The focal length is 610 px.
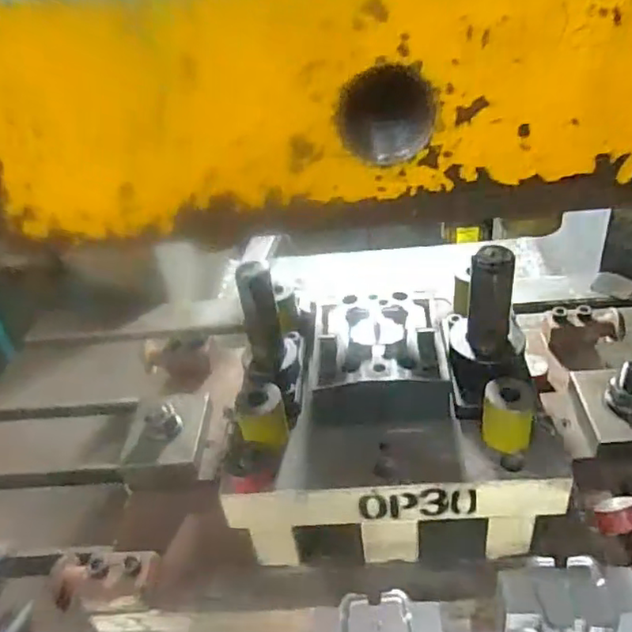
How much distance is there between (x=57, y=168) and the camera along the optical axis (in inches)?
8.18

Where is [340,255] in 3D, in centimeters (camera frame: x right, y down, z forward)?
(3.2, -7.8, 77.8)

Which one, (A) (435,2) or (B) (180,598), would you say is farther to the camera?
(B) (180,598)

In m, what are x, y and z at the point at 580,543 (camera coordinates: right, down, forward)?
(0.245, 0.210, 0.552)

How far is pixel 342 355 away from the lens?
1.796 feet

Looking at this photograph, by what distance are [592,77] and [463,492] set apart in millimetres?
384

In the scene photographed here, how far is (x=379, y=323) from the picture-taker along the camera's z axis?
56.9cm

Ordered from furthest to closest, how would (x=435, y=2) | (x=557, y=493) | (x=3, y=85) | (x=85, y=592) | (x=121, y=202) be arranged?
(x=85, y=592), (x=557, y=493), (x=121, y=202), (x=3, y=85), (x=435, y=2)

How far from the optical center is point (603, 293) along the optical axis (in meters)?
0.859

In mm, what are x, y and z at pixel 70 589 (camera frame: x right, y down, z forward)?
(-216, 240, 541)

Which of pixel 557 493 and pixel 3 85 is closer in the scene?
pixel 3 85

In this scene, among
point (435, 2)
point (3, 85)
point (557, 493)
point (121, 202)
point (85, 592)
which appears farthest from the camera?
point (85, 592)

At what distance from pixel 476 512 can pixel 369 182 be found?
384 mm

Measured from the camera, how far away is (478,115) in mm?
189

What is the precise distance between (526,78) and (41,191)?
163 millimetres

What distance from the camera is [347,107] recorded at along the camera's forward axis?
0.189 m

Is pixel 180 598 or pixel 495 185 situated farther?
pixel 180 598

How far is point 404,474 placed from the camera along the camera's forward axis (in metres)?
0.507

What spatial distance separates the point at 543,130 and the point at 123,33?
0.433 ft

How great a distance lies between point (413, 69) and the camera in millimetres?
181

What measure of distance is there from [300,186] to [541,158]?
80 millimetres

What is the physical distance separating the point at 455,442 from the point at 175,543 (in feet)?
0.932

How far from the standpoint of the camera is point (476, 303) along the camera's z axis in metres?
0.528
